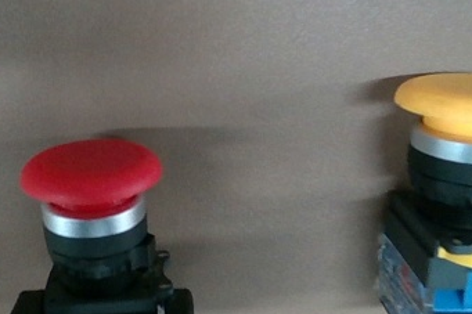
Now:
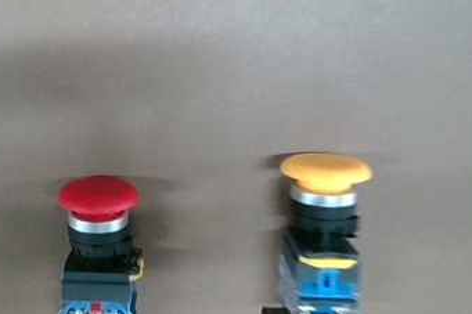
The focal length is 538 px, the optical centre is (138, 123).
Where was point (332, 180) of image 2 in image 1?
out of view
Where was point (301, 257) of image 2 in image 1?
[440, 252]
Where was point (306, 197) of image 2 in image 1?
[443, 146]
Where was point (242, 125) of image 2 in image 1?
[326, 35]
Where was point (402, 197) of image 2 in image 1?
out of view
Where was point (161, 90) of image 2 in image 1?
out of view
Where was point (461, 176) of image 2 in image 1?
out of view
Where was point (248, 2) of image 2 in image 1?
out of view
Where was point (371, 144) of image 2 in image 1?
out of view
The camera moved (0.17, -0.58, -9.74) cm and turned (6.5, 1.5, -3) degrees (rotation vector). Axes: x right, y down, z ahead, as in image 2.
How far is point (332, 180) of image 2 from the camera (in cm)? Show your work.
In image 1: out of view, so can't triangulate
Depth by eye ≈ 23.1 cm
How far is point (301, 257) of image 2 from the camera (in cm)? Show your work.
In image 1: (440, 252)
Lens distortion: small
Corrected for the turn = (440, 252) rotated by (-6.5, -1.5, 3) degrees = (423, 332)
Shift in x = 423 - 301 = 122 px
Pixels from centre = 423 - 138 = 285 px
Depth = (focal length · move right - pixels from centre · move ahead) / shift = (538 · 0.17 - 285 · (-9.74)) / 122 = (91.46 - (-2775.9)) / 122 = 2867.36 / 122 = 23.5 cm
